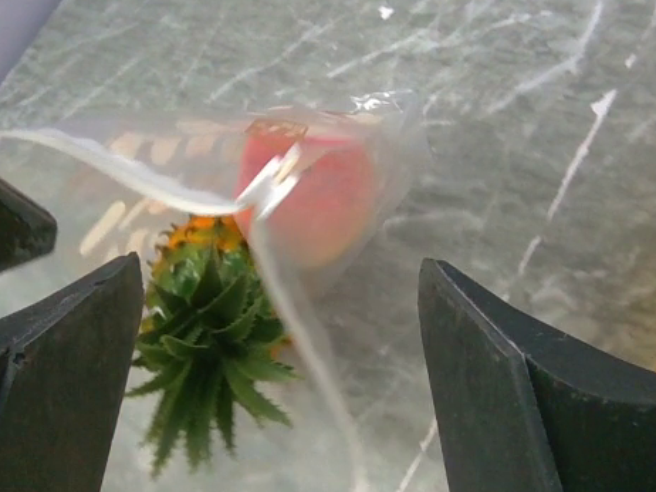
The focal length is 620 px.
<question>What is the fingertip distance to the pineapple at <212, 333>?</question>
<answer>14.4 cm</answer>
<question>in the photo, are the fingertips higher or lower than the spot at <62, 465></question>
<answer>higher</answer>
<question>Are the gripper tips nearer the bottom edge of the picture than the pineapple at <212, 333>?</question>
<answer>no</answer>
